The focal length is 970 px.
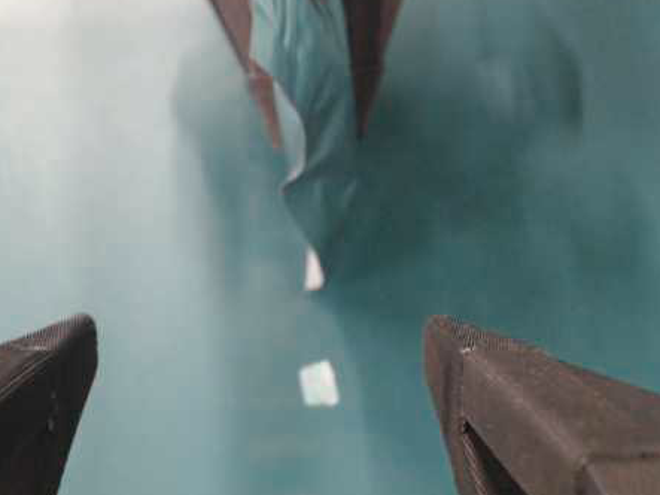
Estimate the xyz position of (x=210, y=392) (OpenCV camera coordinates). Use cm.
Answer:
(-4.4, 5.3, 35.1)

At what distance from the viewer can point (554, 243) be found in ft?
1.213

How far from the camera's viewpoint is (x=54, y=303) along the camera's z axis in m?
0.364

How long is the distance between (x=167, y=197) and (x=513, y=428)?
0.935 ft

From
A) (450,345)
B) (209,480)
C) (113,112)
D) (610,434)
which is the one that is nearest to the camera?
(610,434)

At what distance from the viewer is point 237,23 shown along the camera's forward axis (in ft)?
1.033

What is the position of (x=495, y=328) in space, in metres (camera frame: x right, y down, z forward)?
(0.061, 0.030, 0.359)

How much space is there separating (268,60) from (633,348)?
20.3cm

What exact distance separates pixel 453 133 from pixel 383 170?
0.104 ft

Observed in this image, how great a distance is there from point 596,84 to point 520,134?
3.7cm

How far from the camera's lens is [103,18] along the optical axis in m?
0.409

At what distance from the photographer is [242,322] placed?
36.1 cm

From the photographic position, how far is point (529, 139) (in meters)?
0.385

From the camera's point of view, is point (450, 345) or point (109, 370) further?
point (109, 370)

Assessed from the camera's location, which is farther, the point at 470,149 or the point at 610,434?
the point at 470,149

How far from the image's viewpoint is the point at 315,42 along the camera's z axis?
23.2cm

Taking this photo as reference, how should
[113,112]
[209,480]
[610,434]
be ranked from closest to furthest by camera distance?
[610,434], [209,480], [113,112]

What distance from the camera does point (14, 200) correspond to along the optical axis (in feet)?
1.246

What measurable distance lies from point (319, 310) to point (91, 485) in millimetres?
105

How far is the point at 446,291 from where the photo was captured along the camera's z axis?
36.4cm

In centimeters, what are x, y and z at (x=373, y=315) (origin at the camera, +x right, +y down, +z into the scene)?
(1.6, 2.5, 36.1)

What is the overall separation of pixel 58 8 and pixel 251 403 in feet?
0.626

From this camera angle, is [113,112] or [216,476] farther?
[113,112]
